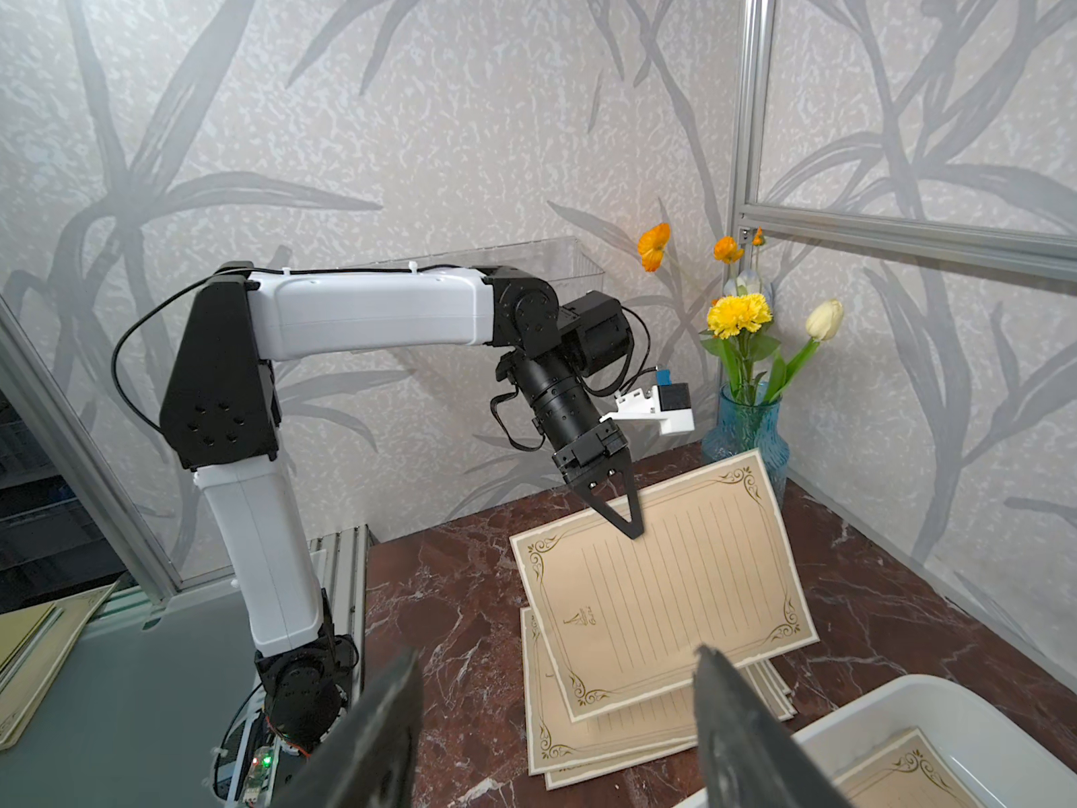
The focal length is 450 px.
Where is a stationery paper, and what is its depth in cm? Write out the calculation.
Location: (630, 604)
Endpoints: (545, 628), (788, 544)
Apparent size = √((788 - 545)² + (628 - 544)²) = 257 px
True size ≈ 24.8 cm
Depth = focal length × true size / apparent size = 450 × 24.8 / 257 = 43.4 cm
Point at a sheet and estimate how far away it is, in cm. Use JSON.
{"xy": [657, 725], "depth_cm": 47.4}
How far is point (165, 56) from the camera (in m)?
0.491
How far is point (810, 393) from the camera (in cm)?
73.9
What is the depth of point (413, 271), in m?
0.370
